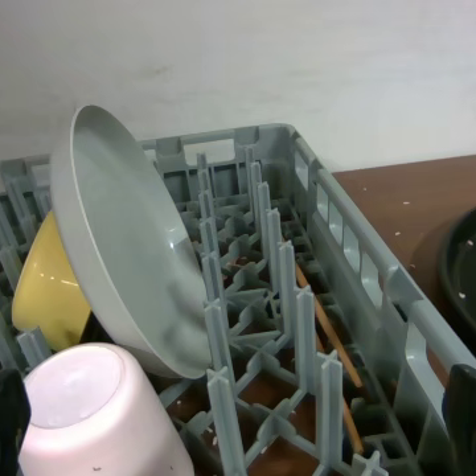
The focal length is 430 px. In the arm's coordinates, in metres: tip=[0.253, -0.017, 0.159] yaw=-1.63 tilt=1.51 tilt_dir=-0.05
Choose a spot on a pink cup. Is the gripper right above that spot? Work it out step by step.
Pink cup: pixel (101, 410)
Spot straight below the gripper: below the image
Offset right in the image ≈ -0.065 m
Offset up in the image ≈ 0.056 m
Image right, in the arm's axes = (cos(yaw), sin(yaw)) = (cos(-1.63), sin(-1.63)) = (-0.059, -0.998)
Image up, in the arm's axes = (-sin(yaw), cos(yaw)) = (0.998, -0.059)
Move = offset right × image right + offset up × image up = -0.065 × (-0.059, -0.998) + 0.056 × (0.998, -0.059) = (0.060, 0.062) m
Goal = tip + move = (0.253, -0.017) + (0.060, 0.062) = (0.313, 0.045) m
Distance to move = √(0.060² + 0.062²) = 0.086 m
Lined up (within 0.02 m)? 0.086 ≥ 0.02, so no
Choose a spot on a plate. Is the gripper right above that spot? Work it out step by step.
Plate: pixel (126, 238)
Spot straight below the gripper: below the image
Offset right in the image ≈ -0.089 m
Offset up in the image ≈ 0.206 m
Image right, in the arm's axes = (cos(yaw), sin(yaw)) = (cos(-1.63), sin(-1.63)) = (-0.059, -0.998)
Image up, in the arm's axes = (-sin(yaw), cos(yaw)) = (0.998, -0.059)
Move = offset right × image right + offset up × image up = -0.089 × (-0.059, -0.998) + 0.206 × (0.998, -0.059) = (0.211, 0.077) m
Goal = tip + move = (0.253, -0.017) + (0.211, 0.077) = (0.464, 0.060) m
Distance to move = √(0.211² + 0.077²) = 0.225 m
Lined up (within 0.02 m)? 0.225 ≥ 0.02, so no
